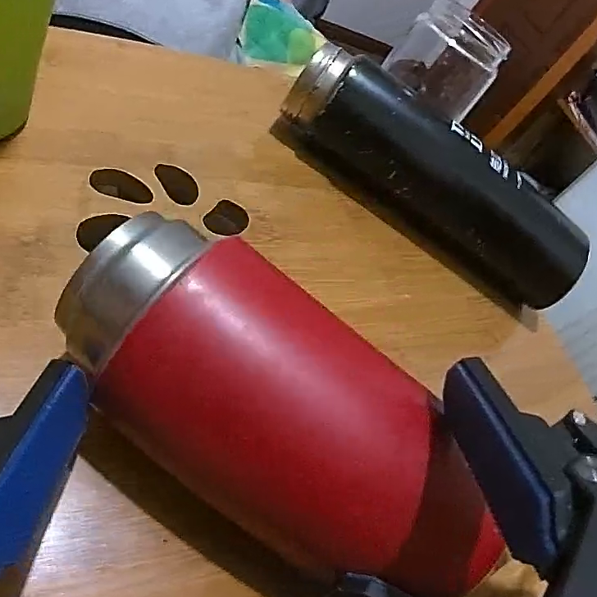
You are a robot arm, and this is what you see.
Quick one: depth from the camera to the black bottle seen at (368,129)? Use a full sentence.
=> The estimated depth of the black bottle seen at (368,129) from the camera is 10 in.
